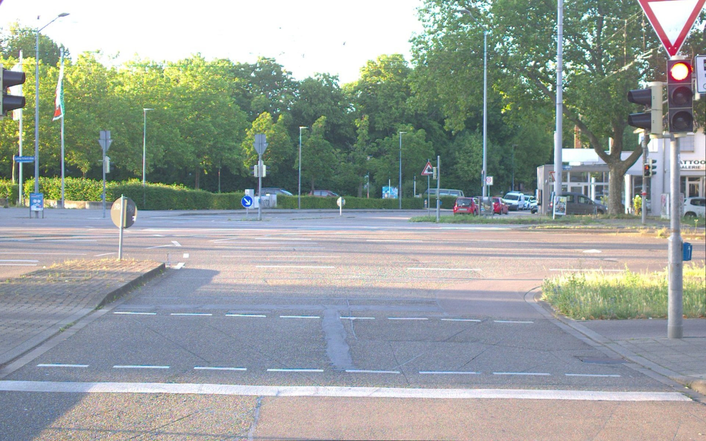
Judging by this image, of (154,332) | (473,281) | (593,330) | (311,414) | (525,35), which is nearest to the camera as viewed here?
(311,414)

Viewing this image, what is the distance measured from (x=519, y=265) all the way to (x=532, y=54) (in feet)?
126

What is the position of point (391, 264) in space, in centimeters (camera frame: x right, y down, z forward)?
(86, 100, 2642)

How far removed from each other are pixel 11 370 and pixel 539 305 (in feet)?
31.1

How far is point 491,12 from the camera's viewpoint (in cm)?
7338

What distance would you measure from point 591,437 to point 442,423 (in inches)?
41.8

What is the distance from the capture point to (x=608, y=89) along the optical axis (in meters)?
63.0

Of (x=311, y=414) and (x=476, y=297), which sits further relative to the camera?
(x=476, y=297)

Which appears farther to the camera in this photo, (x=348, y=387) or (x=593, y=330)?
(x=593, y=330)

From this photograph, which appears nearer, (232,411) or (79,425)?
(79,425)

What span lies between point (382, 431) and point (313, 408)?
0.97 m

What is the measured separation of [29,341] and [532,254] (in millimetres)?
18518

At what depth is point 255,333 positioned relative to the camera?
1425cm

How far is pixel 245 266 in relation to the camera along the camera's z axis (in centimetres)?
2509

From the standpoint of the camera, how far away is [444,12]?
224 feet

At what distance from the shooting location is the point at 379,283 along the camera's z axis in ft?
72.1

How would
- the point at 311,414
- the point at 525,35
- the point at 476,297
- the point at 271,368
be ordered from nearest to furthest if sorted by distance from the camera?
1. the point at 311,414
2. the point at 271,368
3. the point at 476,297
4. the point at 525,35

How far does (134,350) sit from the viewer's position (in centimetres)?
1258

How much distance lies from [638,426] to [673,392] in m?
1.93

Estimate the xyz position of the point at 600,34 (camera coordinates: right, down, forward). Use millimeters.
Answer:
(13800, -9988, 69686)

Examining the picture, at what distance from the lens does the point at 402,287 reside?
830 inches

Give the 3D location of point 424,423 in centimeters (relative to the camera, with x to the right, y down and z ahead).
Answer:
(51, 144, 881)

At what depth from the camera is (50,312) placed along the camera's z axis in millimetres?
15647
